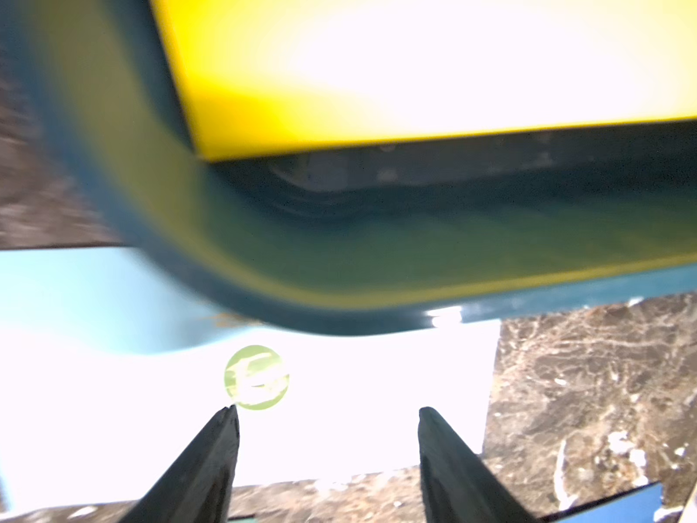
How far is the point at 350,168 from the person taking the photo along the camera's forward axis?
0.11 meters

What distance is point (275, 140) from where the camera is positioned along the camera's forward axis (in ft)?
0.24

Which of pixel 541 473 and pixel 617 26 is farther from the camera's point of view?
pixel 541 473

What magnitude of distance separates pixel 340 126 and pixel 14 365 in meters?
0.15

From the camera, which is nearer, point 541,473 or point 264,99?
point 264,99

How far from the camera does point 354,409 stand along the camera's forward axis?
5.50 inches

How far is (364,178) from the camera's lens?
4.39 inches

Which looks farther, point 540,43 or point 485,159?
point 485,159

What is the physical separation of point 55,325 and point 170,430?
6.1cm

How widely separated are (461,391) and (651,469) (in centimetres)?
14.2

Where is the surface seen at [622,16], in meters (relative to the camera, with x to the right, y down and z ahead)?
(0.067, -0.056, 0.077)

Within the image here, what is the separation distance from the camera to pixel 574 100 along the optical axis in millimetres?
85

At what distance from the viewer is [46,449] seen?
0.372 feet

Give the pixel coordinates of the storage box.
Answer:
[318, 293]

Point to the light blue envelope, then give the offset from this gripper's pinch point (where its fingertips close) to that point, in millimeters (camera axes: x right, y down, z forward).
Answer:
(113, 385), offset (-87, -1, 16)

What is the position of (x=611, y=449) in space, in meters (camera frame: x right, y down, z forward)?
(0.146, 0.099, 0.182)

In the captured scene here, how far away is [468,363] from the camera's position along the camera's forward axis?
0.14m

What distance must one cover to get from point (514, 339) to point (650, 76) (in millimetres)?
101

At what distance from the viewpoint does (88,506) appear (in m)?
0.12
